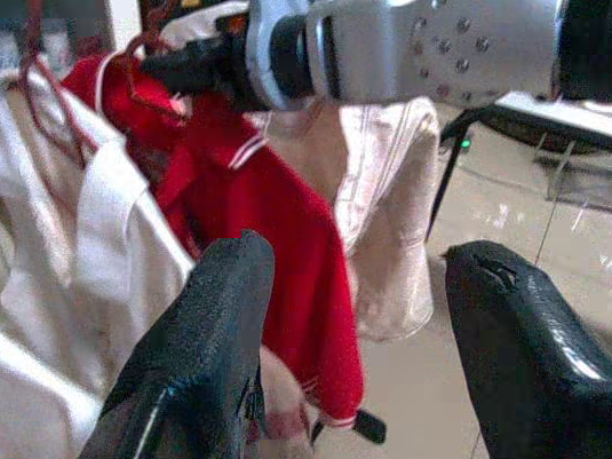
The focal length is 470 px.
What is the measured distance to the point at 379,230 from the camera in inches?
26.90

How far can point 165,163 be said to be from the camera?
14.46 inches

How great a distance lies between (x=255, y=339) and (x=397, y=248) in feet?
2.036

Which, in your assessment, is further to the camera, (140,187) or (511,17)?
(140,187)

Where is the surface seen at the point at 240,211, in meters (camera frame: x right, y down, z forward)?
(-0.050, -0.014, 0.357)

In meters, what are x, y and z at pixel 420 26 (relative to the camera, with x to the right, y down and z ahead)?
(0.053, -0.093, 0.210)

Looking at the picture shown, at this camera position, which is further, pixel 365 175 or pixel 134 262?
pixel 365 175

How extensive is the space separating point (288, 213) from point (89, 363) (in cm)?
22.8

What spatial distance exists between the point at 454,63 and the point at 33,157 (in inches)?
10.86

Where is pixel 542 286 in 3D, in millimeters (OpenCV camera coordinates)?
(38, 9, 74)

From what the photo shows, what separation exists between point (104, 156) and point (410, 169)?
0.423 m

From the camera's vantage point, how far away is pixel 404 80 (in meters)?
0.229

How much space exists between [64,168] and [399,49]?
23.5 centimetres

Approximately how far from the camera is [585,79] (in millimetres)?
183

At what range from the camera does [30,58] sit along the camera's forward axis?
0.288 m

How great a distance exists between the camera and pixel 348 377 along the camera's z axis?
0.384 meters

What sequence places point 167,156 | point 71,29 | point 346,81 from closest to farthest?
point 346,81 → point 167,156 → point 71,29

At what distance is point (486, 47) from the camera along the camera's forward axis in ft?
0.638

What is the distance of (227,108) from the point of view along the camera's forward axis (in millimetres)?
316

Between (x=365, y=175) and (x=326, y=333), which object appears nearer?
(x=326, y=333)

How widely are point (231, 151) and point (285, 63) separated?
0.084 meters

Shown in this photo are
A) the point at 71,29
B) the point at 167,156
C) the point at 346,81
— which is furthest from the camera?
the point at 71,29

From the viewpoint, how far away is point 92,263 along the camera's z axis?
0.956 feet
